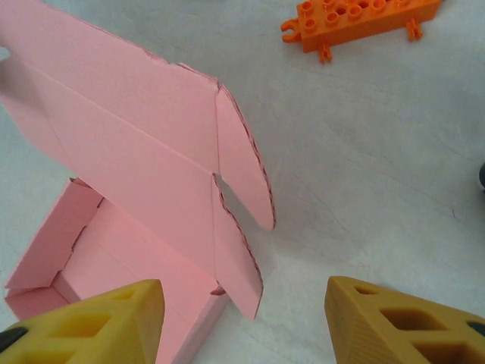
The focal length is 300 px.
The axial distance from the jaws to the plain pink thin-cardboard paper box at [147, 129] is 5.1 cm.
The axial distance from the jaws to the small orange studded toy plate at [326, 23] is 18.5 cm.
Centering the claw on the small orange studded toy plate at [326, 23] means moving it 6.3 cm right and 8.2 cm up.
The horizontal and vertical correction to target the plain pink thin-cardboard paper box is 3.9 cm left and 3.9 cm up.
